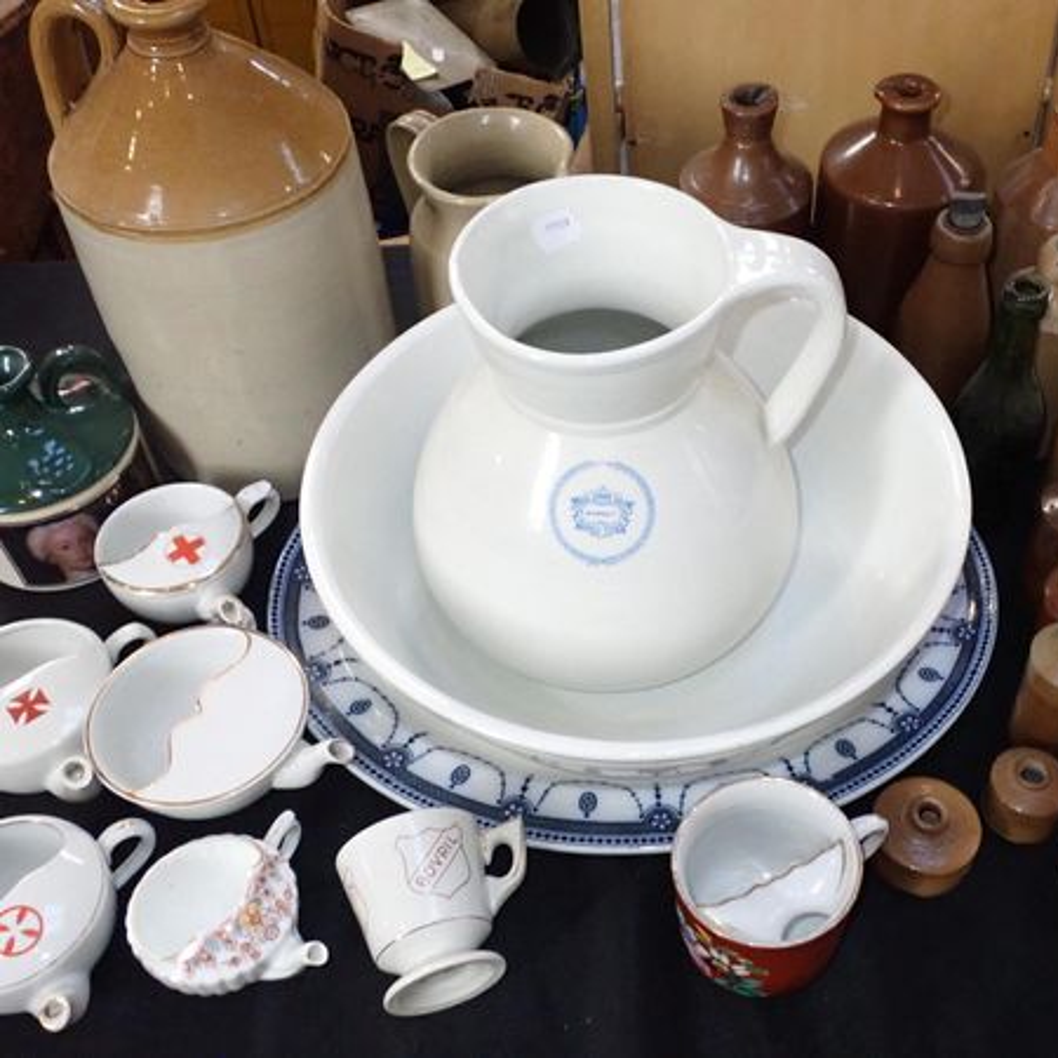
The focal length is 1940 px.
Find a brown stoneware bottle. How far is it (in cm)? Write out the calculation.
Position in the image: (889, 193)
Endpoints: (856, 316), (920, 76)
Span in pixels = sqrt((920 - 856)^2 + (316 - 76)^2) = 248 px
True span ≈ 17.0 cm
Depth = focal length * true span / span in pixels = 1940 * 17.0 / 248 = 133.0 cm
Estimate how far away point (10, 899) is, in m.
1.09
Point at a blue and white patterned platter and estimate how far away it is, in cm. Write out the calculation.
Position in the image: (621, 807)
Endpoints: (325, 737), (953, 722)
Span in pixels = sqrt((953 - 325)^2 + (737 - 722)^2) = 628 px
True span ≈ 37.5 cm
Depth = focal length * true span / span in pixels = 1940 * 37.5 / 628 = 115.8 cm
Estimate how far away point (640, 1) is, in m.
1.46
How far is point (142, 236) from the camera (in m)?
1.19
